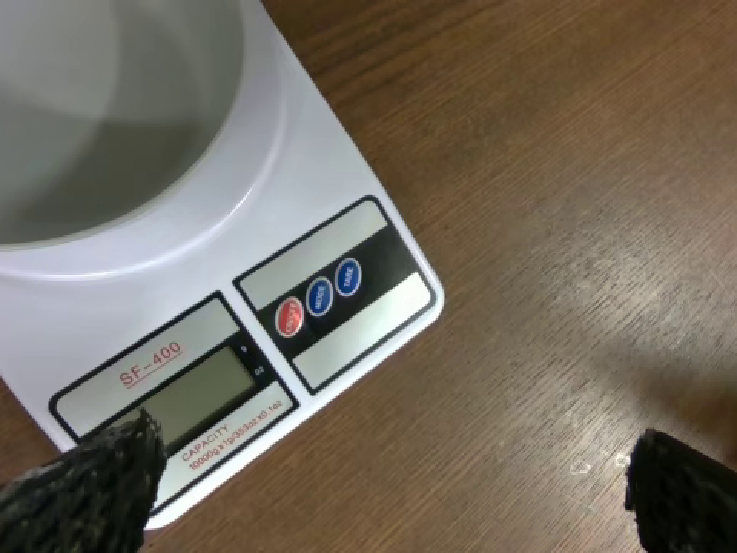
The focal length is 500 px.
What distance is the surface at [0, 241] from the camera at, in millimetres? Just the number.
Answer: 128
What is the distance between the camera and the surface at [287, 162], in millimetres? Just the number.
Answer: 204
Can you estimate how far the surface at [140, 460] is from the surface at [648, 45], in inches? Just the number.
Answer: 13.1
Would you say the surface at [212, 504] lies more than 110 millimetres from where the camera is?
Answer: Yep.
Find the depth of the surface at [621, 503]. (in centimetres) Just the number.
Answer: 24.7
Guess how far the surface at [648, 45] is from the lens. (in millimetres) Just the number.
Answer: 285
